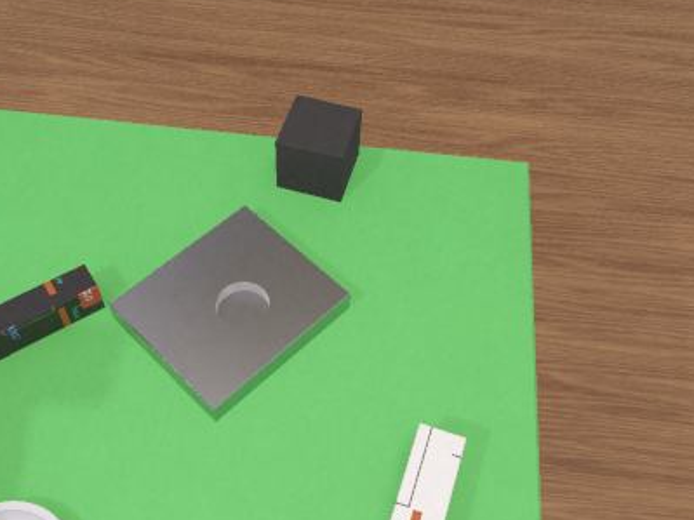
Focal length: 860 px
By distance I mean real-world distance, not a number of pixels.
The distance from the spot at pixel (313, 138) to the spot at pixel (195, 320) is 15.4 cm.
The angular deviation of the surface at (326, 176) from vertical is 0°.
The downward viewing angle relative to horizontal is 55°.
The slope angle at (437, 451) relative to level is 0°.
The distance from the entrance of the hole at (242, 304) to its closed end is 1.1 cm.
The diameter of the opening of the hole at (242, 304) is 3.5 cm.
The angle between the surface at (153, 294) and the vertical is 90°.
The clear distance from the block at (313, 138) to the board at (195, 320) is 3.8 cm.
